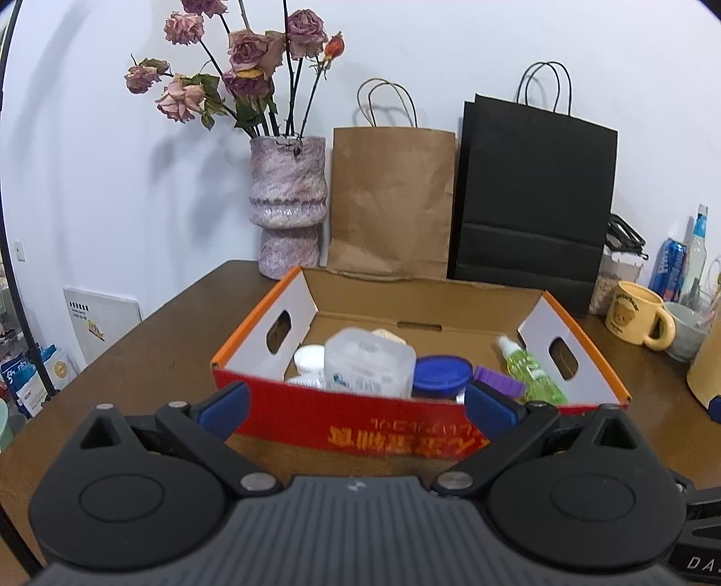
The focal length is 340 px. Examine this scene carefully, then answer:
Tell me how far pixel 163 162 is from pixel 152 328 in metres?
0.45

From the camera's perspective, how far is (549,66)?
43.5 cm

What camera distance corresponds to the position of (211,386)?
12.27 inches

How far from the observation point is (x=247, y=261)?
65.7 centimetres

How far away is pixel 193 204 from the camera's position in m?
0.66

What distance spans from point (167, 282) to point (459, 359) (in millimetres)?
733

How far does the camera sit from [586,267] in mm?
465

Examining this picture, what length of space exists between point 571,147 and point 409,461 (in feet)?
1.61

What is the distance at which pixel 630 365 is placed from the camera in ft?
1.19

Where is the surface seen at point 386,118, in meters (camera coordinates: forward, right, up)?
(0.537, 0.050, 0.326)

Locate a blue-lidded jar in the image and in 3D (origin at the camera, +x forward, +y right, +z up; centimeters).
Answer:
(441, 374), at (31.2, 8.0, -7.1)

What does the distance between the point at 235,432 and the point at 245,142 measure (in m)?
0.56

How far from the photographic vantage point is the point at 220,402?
11.1cm

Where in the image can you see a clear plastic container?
(369,367)

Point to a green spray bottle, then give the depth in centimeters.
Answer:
(532, 369), 30.8 centimeters

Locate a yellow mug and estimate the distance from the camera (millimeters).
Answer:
(638, 315), 400 millimeters

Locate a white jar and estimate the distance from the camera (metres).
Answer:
(310,356), 0.342 metres

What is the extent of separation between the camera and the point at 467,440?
0.22 metres

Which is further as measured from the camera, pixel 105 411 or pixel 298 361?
pixel 298 361

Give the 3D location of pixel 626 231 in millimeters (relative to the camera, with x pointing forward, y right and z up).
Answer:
(480, 512, 132)

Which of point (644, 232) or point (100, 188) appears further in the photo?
point (100, 188)

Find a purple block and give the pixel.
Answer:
(498, 382)
